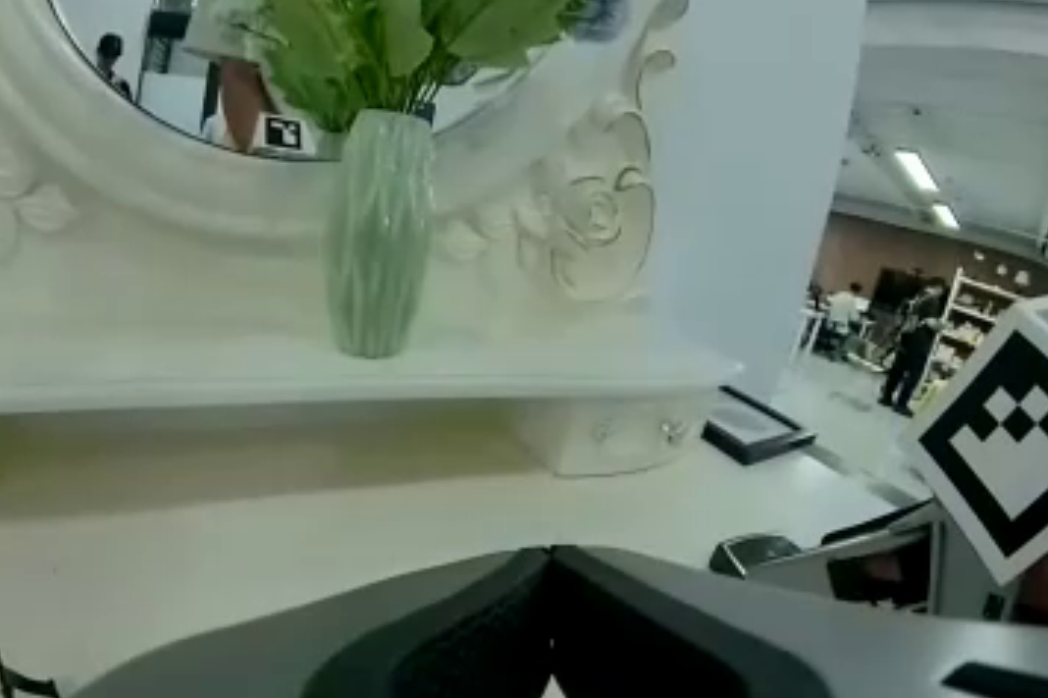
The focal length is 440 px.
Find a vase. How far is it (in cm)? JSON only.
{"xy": [384, 181], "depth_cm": 19.9}
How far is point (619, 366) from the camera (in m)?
0.315
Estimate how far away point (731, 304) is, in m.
0.624
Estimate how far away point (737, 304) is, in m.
0.638
